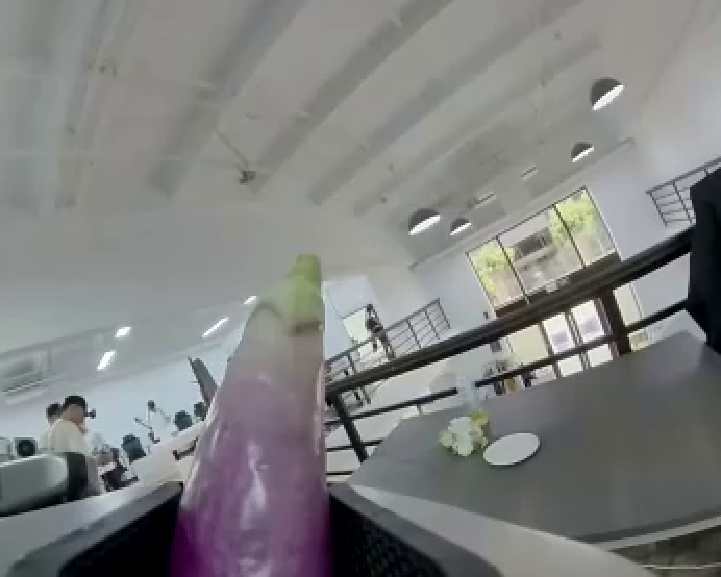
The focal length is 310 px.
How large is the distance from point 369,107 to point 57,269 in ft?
13.289

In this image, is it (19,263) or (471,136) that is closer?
(19,263)

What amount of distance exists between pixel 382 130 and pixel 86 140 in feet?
12.888

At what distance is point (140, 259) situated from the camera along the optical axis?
2.682m

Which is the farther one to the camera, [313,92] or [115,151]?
[313,92]

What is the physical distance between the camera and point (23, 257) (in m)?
1.731

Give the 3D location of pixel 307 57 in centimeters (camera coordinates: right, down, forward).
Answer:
(-36.8, -224.3, 279.2)

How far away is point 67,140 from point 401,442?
287.8 centimetres

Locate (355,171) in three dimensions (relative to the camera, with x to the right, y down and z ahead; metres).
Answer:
(-0.030, -1.807, 4.987)

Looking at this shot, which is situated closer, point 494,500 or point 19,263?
point 494,500

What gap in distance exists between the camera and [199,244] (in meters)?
3.337

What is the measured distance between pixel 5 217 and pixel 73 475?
339.4 centimetres

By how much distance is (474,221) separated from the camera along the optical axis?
7.089 meters

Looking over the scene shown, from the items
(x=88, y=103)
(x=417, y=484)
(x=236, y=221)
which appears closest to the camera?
(x=417, y=484)

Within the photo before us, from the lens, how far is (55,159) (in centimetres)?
163.5

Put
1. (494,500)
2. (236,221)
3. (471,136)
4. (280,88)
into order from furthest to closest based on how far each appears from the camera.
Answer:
(471,136) > (236,221) > (280,88) > (494,500)

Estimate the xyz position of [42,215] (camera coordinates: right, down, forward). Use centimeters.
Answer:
(-274.1, -80.8, 191.7)

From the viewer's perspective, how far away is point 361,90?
3.651 meters

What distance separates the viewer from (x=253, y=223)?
4.153m

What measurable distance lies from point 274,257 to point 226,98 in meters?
2.162

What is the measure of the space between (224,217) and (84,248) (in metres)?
1.822

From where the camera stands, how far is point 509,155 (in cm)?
625.5

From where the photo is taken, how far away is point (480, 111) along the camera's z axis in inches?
199.03
